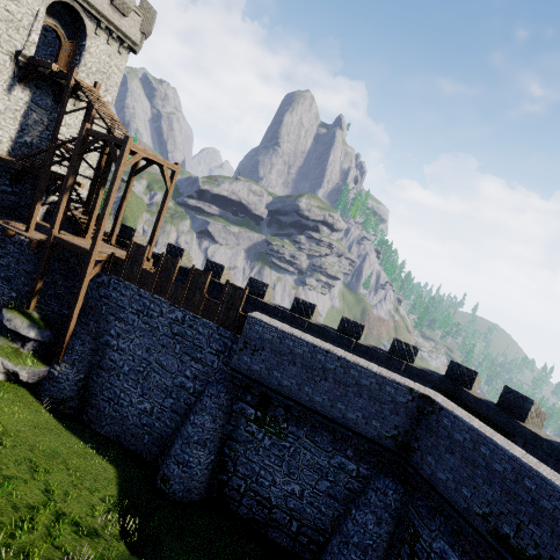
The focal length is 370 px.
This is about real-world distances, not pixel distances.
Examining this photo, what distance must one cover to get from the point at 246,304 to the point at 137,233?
923 cm

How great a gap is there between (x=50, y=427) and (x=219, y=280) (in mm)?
10853

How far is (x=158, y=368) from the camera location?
18.9 meters

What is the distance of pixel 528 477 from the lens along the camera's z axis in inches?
400

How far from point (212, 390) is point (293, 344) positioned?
4556mm

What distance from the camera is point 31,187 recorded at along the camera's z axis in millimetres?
25446

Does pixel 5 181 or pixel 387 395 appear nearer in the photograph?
pixel 387 395

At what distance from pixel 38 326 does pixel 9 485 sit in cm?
886

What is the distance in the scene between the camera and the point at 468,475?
38.2ft

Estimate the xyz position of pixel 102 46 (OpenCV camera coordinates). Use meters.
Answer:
(-12.14, -16.00, 26.29)

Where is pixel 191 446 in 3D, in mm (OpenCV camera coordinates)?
(-3876, 7465, 16634)

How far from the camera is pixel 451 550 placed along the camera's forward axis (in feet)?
39.2

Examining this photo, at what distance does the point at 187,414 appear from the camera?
18.2 meters

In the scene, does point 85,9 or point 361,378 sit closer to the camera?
point 361,378

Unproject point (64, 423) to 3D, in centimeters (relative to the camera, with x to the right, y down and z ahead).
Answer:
(-1057, 712, 1870)

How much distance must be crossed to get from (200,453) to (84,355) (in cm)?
841

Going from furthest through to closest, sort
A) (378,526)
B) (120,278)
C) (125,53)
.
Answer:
(125,53), (120,278), (378,526)

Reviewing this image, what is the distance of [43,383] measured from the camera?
1964cm

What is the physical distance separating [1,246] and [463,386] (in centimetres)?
2544

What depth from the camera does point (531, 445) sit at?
13768 mm

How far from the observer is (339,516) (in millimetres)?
15407

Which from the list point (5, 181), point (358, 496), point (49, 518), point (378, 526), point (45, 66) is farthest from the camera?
point (5, 181)

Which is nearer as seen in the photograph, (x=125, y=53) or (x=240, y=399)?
(x=240, y=399)
